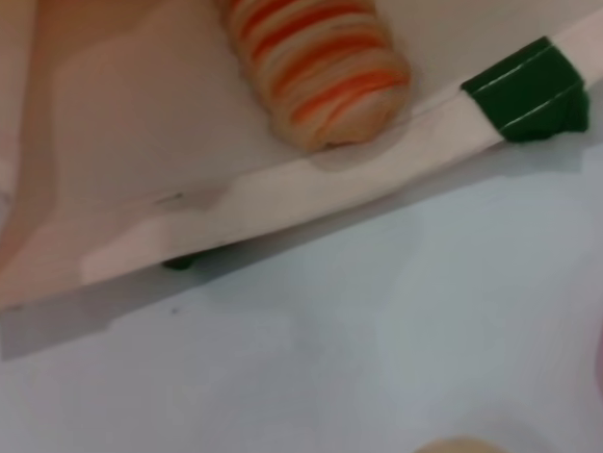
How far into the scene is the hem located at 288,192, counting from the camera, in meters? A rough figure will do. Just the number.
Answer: 0.25
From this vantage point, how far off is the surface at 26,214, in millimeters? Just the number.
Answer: 261
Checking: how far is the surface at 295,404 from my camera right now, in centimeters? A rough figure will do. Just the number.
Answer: 22
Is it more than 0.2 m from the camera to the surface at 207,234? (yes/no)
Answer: yes
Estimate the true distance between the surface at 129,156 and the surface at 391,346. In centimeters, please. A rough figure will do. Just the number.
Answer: 14
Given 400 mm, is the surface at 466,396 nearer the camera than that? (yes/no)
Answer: yes
